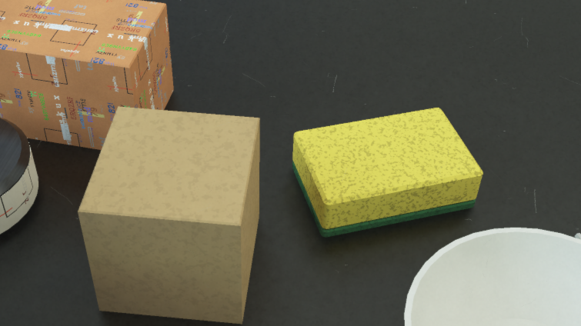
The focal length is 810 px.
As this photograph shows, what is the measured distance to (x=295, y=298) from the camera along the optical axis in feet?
1.41

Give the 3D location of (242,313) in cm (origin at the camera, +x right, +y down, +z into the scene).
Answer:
(-2.5, 7.6, 40.9)

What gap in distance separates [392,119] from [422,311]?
0.14m

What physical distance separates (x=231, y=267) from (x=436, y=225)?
14.3cm

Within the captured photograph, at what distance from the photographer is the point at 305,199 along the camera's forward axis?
0.48 m

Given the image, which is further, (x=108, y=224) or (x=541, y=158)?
(x=541, y=158)

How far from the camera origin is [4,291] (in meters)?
0.43

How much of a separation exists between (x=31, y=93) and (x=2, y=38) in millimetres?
36

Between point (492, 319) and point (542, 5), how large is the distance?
324mm

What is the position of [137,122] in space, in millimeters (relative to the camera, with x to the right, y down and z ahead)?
(-78, -21, 411)

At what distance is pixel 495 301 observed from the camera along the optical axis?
420 mm

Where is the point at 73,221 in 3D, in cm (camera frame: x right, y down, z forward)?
(-12.5, 3.4, 46.4)

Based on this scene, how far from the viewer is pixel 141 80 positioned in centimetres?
48.2

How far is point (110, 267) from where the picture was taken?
0.39m

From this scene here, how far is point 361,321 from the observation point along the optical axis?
42.0 cm

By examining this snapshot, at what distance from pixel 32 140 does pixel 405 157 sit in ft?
0.77

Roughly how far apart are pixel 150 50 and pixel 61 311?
0.544 ft

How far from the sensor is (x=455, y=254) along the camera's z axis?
40.7 centimetres

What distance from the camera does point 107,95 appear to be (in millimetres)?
474
